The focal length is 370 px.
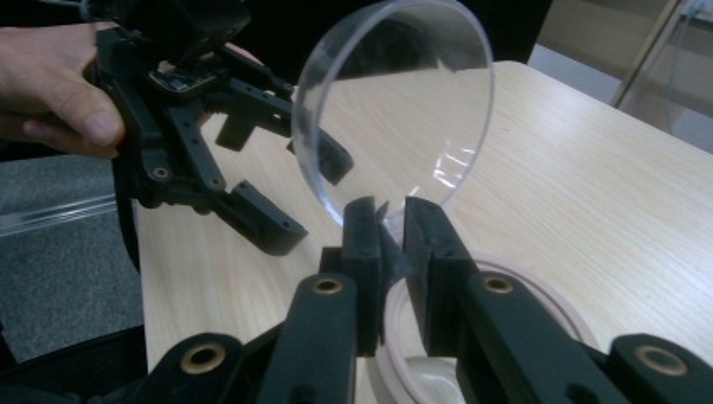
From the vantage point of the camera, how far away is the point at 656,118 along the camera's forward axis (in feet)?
4.614

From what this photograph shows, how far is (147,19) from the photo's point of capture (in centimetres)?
15.7

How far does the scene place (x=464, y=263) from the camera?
0.247 ft

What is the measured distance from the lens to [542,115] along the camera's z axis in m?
0.479

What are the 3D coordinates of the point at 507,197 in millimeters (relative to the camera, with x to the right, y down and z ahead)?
(140, -4, 338)

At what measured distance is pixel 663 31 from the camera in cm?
129.9

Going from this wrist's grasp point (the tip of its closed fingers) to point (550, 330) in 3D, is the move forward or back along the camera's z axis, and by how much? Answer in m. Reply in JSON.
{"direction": "back", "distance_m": 0.056}

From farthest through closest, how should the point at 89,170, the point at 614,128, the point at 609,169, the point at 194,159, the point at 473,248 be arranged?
the point at 89,170 → the point at 614,128 → the point at 609,169 → the point at 473,248 → the point at 194,159

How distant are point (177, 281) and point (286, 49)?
505 millimetres

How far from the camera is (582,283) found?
26.4 centimetres

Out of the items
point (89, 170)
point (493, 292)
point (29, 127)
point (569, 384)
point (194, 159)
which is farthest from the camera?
point (89, 170)

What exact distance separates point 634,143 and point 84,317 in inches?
53.84

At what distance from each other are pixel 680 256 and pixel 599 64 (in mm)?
1669

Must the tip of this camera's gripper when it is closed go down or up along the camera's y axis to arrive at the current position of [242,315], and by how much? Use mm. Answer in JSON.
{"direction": "down", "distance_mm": 65}

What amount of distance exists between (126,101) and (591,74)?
6.309 ft

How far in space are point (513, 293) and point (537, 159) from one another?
37.2 cm

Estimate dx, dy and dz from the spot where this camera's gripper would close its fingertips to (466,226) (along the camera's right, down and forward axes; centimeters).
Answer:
(8.3, 1.4, 19.1)

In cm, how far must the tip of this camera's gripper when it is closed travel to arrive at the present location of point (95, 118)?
13.7

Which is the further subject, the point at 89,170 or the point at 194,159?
the point at 89,170

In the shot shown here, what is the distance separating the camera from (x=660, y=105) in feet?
4.549

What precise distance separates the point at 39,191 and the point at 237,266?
173.1 cm

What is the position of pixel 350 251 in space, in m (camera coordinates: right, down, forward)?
(-0.001, 0.011, 0.078)

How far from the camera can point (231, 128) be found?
234 mm

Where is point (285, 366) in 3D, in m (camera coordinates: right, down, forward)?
(-0.010, 0.022, 0.050)

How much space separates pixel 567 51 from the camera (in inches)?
67.32

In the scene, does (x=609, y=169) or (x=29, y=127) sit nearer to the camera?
(x=29, y=127)

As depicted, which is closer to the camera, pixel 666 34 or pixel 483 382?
pixel 483 382
